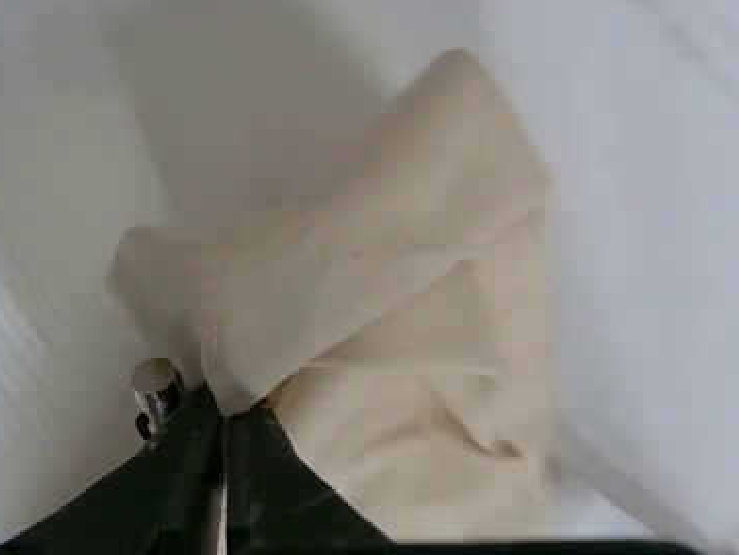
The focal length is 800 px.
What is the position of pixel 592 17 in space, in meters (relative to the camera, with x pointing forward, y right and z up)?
(0.285, 0.074, 0.087)

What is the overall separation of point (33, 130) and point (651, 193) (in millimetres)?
230

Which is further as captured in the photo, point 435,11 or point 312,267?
point 435,11

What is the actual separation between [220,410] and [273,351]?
0.017 m

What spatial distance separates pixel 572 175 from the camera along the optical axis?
0.992 ft

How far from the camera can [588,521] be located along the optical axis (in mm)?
337

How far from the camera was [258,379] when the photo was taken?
14.1cm

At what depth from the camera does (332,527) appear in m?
0.082

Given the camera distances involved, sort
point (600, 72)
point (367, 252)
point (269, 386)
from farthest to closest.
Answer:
1. point (600, 72)
2. point (367, 252)
3. point (269, 386)

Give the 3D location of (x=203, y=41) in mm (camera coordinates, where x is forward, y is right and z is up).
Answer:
(222, -46, 65)

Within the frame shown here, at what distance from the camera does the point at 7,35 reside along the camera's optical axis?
19.7 cm

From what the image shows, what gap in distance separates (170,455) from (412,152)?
10.2 centimetres

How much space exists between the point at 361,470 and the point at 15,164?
0.399ft

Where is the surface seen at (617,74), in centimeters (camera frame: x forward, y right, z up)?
(29.9, 8.6, 7.1)

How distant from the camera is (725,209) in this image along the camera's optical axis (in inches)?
13.75

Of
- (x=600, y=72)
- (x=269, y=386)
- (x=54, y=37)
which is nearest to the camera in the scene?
(x=269, y=386)

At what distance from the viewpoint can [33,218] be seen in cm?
21.1

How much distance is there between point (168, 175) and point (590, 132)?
0.156 m

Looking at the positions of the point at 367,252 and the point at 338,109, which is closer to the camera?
the point at 367,252

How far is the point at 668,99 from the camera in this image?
0.314 m

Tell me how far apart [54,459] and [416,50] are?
169mm

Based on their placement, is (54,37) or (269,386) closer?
(269,386)

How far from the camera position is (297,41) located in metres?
0.235
